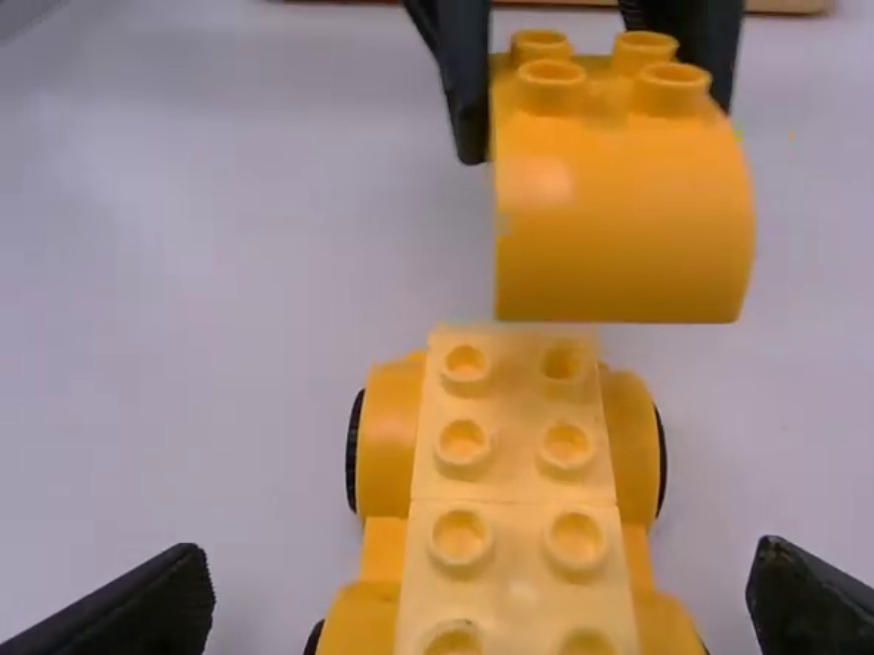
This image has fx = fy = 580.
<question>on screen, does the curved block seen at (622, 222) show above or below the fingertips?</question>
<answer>above</answer>
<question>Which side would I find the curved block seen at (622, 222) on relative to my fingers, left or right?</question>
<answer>right</answer>
